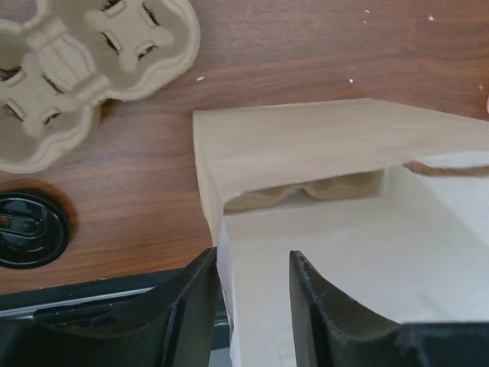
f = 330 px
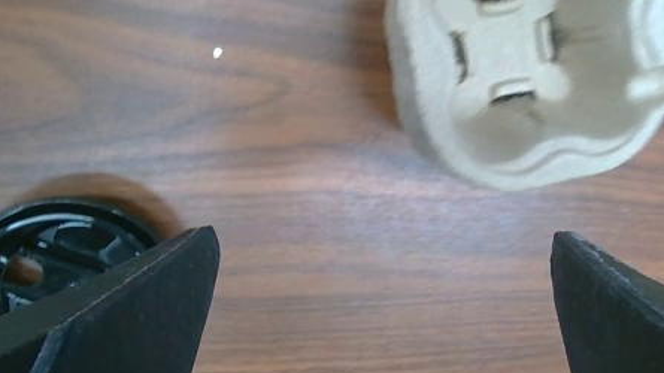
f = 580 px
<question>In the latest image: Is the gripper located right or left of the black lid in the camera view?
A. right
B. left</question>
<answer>A</answer>
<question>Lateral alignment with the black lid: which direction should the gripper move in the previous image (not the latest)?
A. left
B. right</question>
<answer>A</answer>
